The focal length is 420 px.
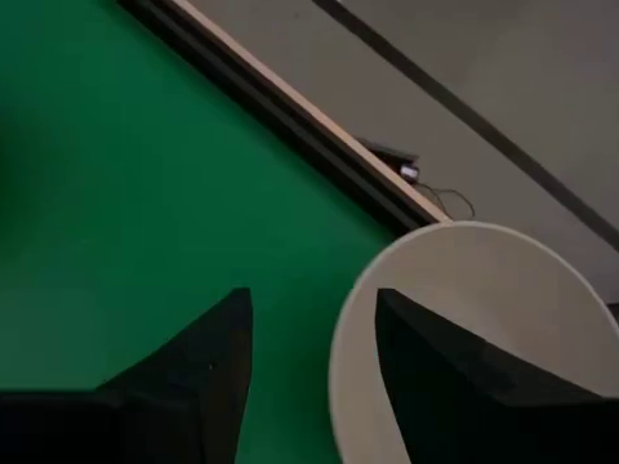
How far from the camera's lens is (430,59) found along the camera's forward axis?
1.534 m

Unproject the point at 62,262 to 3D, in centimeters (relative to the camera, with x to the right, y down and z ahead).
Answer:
(-14.0, 1.7, 22.5)

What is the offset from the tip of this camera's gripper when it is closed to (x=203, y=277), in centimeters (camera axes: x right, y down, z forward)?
(-6.4, 0.8, 13.5)

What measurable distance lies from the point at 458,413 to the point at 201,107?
0.255 metres

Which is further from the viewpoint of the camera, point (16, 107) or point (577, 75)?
point (577, 75)

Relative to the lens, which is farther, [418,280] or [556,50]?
[556,50]

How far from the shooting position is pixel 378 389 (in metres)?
0.246

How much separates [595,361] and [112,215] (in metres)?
0.296

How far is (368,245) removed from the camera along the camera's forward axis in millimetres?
281

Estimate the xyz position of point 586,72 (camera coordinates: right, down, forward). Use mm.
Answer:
(1087, -630, 1743)

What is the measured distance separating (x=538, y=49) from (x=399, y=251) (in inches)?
72.32

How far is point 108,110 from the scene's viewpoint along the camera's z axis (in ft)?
0.845

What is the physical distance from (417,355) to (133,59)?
0.900 ft

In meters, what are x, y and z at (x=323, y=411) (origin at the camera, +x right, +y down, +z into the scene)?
(0.007, 0.104, 0.243)

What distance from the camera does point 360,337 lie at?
24.3 cm

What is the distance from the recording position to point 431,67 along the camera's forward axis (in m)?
1.527

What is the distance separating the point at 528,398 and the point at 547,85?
191.3 cm

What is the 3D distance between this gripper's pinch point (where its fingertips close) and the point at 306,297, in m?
0.152

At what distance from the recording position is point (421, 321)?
85mm

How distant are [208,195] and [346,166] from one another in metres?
0.093

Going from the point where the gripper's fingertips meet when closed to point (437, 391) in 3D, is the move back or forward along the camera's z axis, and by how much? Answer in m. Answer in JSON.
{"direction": "back", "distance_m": 0.035}

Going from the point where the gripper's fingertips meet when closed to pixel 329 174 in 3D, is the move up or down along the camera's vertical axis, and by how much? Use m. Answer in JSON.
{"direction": "up", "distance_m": 0.058}

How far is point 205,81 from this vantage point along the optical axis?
283 mm

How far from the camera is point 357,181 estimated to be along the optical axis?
0.283 metres
